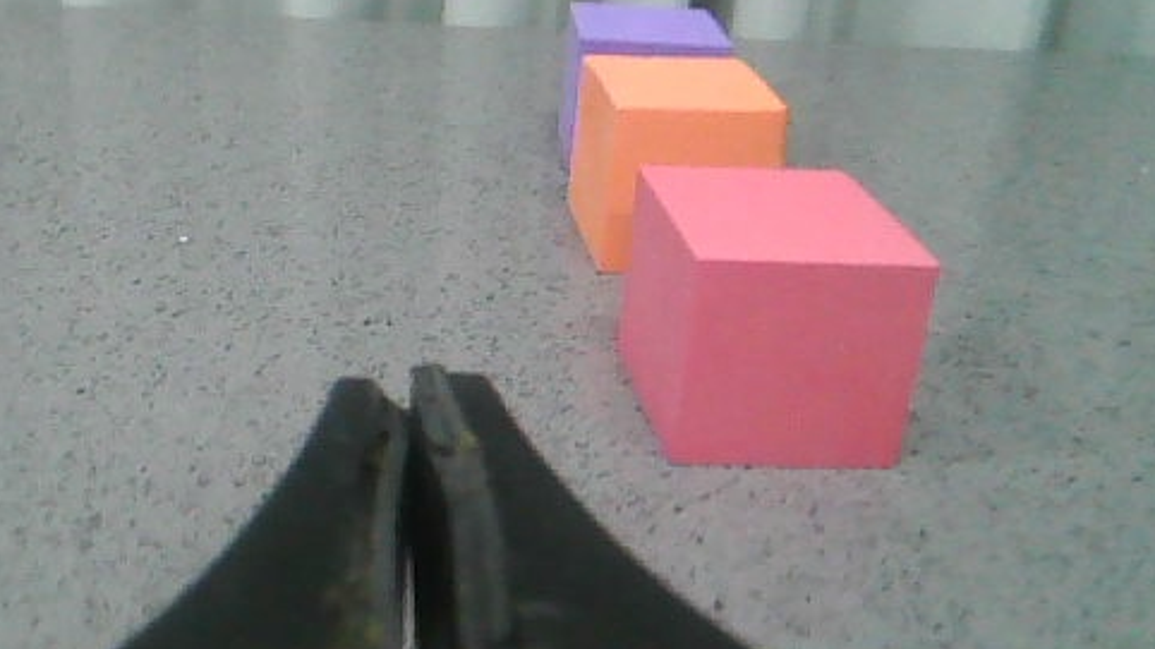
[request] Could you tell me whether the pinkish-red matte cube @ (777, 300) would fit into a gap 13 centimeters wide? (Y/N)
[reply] Y
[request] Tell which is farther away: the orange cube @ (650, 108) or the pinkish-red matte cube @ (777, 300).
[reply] The orange cube is farther.
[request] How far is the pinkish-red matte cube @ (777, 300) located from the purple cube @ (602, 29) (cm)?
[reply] About 21.4 centimeters, straight-line.
